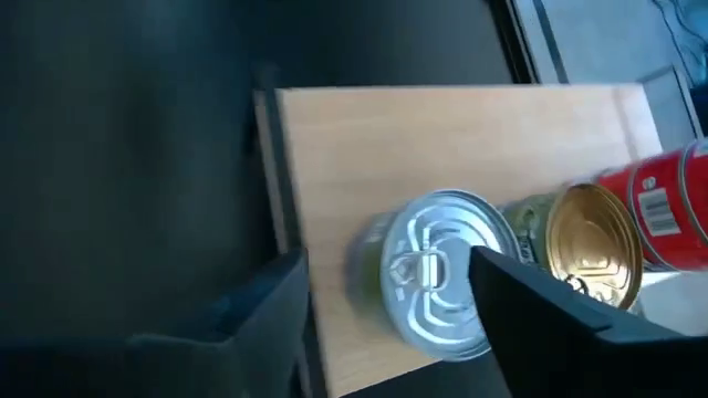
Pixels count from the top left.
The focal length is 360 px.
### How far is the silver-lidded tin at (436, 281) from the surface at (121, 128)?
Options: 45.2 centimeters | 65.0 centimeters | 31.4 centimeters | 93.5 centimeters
31.4 centimeters

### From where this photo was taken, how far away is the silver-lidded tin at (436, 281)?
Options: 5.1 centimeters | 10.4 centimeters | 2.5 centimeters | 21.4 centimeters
21.4 centimeters

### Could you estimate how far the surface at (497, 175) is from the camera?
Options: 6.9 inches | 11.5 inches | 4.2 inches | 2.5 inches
11.5 inches

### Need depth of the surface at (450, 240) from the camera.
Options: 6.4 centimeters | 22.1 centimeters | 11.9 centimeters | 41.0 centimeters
22.1 centimeters

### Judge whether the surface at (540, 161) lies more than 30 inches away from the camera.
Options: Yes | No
No

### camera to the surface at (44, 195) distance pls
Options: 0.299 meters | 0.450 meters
0.299 meters

